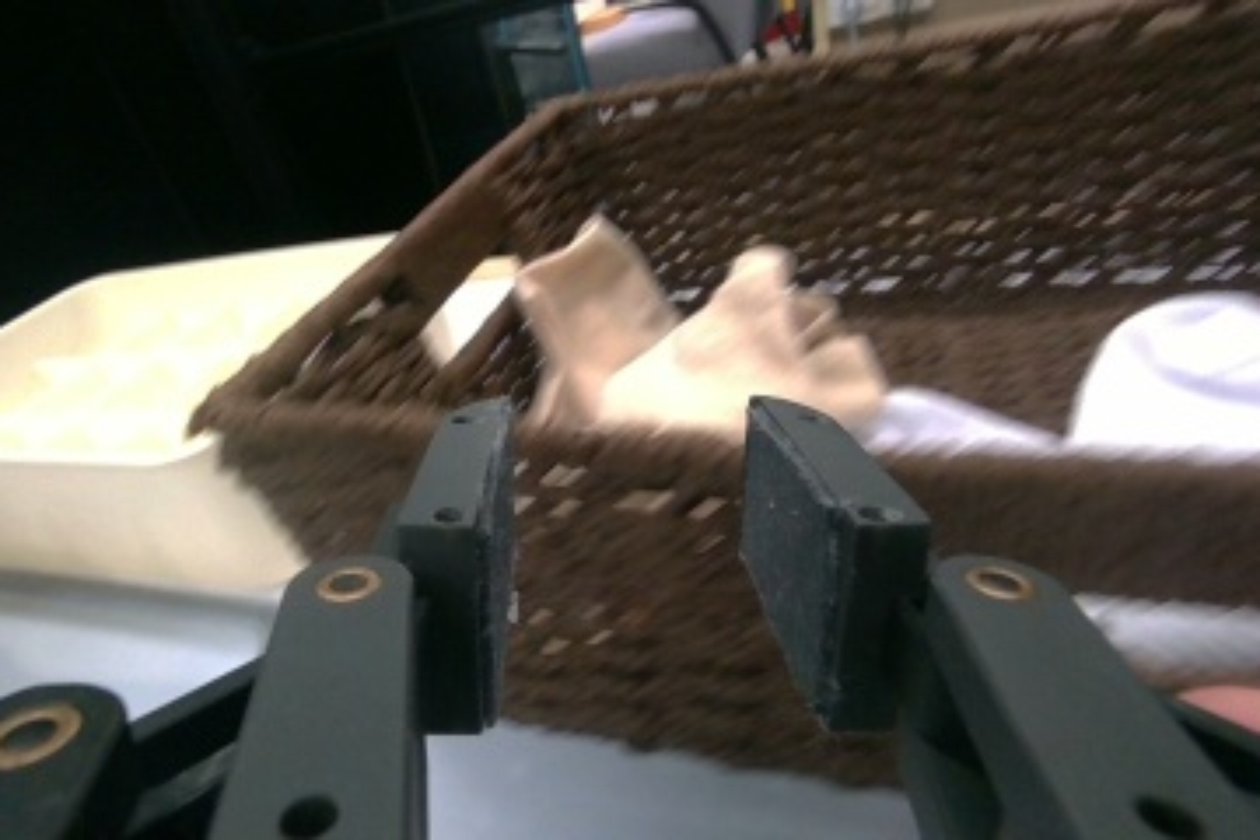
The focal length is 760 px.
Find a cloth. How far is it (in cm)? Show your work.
Pixel: (649, 372)
Edge pixels: (531, 318), (866, 344)
Size in the image = sqrt((866 - 531)^2 + (344 - 318)^2) = 336 px
True size ≈ 12.1 cm
Distance from the camera = focal length * true size / size in the image = 760 * 12.1 / 336 = 27.4 cm
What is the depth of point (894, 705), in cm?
7.6
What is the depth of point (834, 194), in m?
0.35
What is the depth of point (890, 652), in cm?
7.6
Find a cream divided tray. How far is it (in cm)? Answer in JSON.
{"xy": [22, 460], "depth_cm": 30.0}
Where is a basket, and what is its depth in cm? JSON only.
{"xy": [1041, 173], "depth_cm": 31.2}
